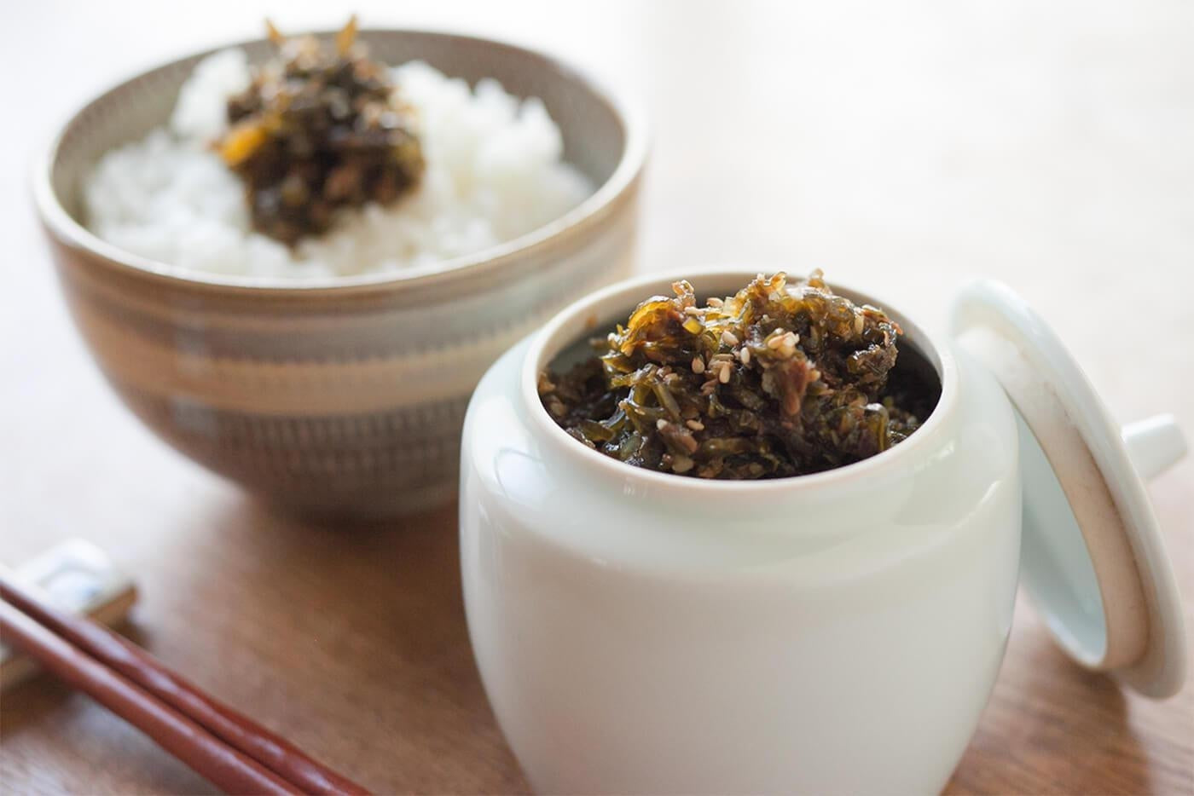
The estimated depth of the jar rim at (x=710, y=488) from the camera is 26.3 cm.
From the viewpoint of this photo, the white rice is 38.2 cm away.
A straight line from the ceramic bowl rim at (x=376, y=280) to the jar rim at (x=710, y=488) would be 9.2 cm long.
